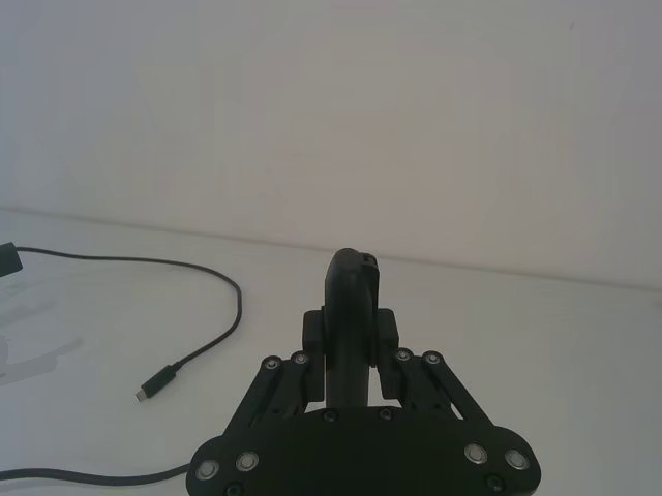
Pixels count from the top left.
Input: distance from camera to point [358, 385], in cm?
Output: 16 cm
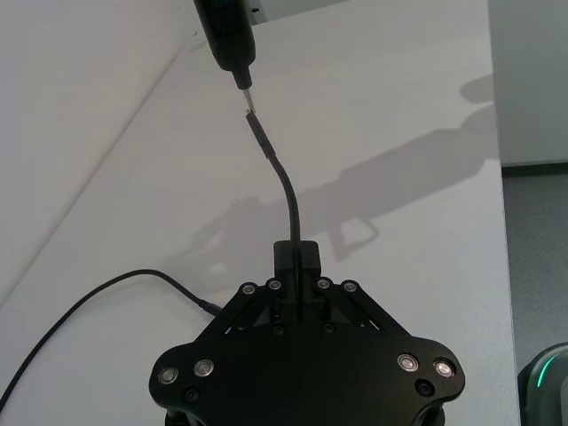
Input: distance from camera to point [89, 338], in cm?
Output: 30 cm
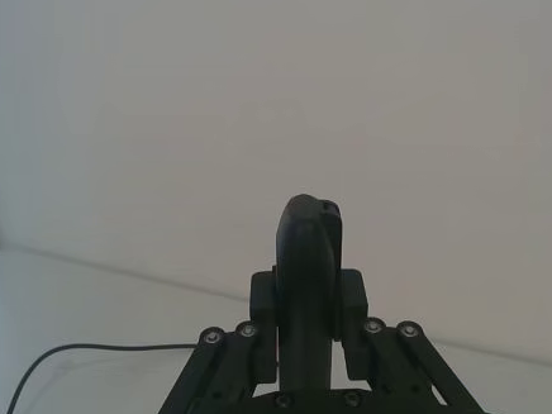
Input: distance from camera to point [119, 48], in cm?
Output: 62 cm
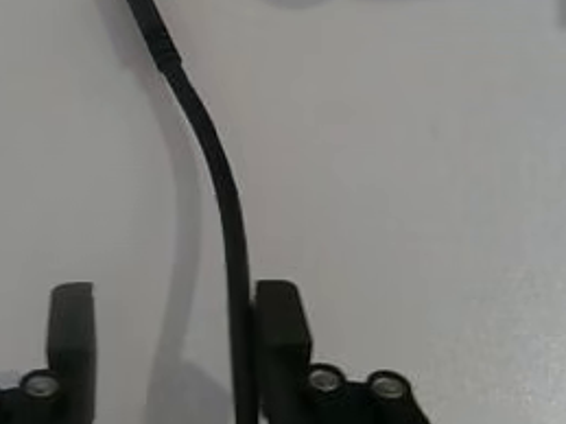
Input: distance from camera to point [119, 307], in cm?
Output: 19 cm
